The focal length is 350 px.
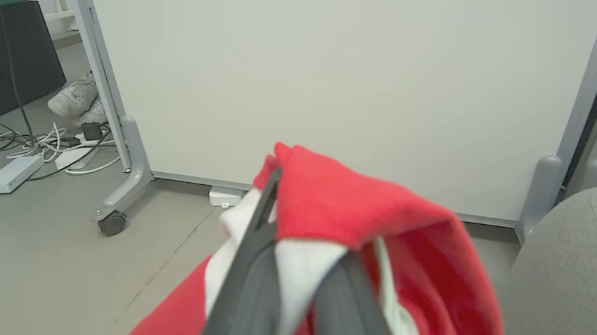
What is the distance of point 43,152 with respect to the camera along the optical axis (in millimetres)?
1244

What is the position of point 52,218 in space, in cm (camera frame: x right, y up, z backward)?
(-66.8, -13.9, -93.2)

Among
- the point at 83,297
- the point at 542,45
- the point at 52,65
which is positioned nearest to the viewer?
the point at 542,45

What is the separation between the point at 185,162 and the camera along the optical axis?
916mm

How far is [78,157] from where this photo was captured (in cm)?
118.6

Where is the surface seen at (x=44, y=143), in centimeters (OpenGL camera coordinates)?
(-95.3, 9.1, -128.2)

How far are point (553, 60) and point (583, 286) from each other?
40.1 cm

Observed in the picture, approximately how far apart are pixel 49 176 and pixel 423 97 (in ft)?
3.811

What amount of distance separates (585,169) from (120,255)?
0.982 m

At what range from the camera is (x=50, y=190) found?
1.055m

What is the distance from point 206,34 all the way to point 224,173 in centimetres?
34.7

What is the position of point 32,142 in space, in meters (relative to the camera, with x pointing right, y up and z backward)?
(-1.023, 0.096, -1.310)

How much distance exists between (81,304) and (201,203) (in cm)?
35.8

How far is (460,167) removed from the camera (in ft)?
2.294

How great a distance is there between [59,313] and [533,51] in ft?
3.241

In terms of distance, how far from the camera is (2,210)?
979 mm

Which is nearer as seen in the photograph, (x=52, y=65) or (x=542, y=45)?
(x=542, y=45)

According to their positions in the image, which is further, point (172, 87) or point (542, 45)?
point (172, 87)

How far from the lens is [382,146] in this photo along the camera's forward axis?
0.725 m

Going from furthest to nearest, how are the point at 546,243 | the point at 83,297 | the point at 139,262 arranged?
the point at 139,262 → the point at 83,297 → the point at 546,243

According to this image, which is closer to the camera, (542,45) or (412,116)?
(542,45)

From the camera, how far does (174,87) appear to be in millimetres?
801

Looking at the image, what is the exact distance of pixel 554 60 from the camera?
1.813 ft
